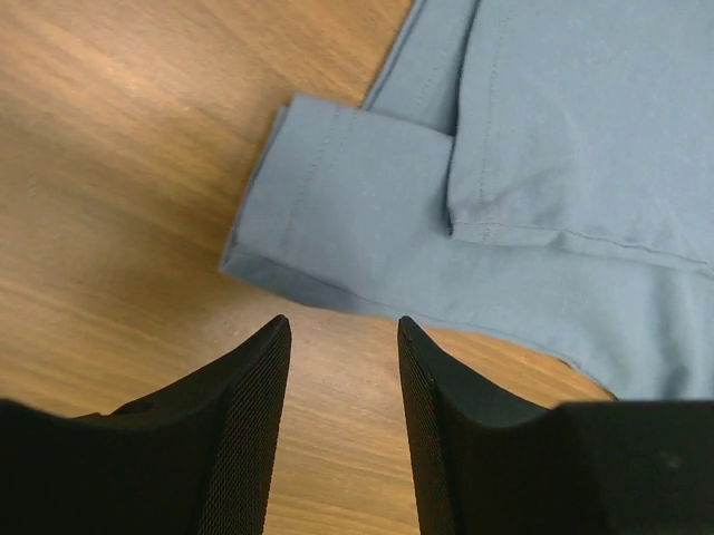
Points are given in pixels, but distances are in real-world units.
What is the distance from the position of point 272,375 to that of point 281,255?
0.070 metres

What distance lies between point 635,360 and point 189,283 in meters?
0.280

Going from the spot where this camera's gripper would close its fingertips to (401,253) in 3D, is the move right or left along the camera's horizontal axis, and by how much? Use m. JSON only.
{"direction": "right", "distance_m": 0.025}

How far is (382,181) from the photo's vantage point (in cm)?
18.4

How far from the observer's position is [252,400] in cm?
9.4

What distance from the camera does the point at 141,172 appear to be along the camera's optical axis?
0.151 metres

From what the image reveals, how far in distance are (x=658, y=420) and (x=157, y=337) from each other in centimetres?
16.8

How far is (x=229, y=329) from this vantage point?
0.178 m

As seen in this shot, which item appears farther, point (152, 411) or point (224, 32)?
point (224, 32)

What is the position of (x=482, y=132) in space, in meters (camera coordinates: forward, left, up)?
(0.192, -0.054, 0.062)

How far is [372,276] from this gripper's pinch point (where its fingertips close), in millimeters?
49

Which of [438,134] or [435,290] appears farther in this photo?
[435,290]

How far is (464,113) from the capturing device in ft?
0.607

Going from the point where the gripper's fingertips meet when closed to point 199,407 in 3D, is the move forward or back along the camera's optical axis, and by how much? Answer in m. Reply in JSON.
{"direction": "back", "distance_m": 0.076}

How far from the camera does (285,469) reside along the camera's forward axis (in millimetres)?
206

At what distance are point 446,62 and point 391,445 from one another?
185mm

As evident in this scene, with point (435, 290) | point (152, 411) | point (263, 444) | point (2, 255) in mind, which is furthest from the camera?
point (435, 290)

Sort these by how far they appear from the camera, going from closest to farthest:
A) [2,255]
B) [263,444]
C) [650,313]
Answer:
[263,444] < [2,255] < [650,313]

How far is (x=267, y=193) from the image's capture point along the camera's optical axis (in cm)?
16.7

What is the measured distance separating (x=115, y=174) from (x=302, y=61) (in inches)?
3.06

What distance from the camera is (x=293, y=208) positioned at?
173 mm

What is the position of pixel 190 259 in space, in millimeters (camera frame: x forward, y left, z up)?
(164, 64, 5)

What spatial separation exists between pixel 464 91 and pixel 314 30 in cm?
6.7

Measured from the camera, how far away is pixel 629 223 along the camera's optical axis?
0.771 ft

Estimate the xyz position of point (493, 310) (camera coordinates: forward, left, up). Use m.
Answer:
(0.226, -0.069, -0.019)

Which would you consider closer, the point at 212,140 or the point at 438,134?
the point at 212,140

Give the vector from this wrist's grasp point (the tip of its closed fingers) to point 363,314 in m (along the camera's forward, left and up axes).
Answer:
(0.050, -0.008, 0.000)
